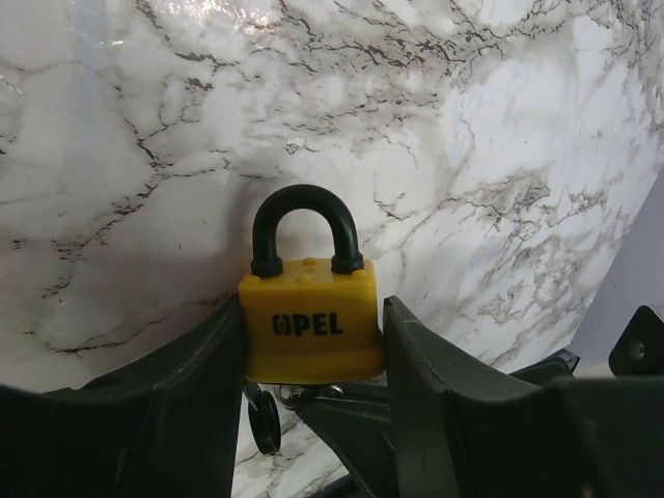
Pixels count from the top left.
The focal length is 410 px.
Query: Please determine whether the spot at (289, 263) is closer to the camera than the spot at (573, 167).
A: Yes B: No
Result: A: Yes
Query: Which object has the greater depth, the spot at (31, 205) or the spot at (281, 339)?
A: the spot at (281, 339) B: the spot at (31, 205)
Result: A: the spot at (281, 339)
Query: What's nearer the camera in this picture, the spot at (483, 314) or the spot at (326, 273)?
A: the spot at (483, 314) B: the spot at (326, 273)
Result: B: the spot at (326, 273)
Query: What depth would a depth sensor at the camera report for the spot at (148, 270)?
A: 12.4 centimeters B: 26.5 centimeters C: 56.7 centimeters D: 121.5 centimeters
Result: A: 12.4 centimeters
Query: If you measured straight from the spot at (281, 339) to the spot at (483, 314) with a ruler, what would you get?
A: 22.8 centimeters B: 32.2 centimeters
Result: A: 22.8 centimeters
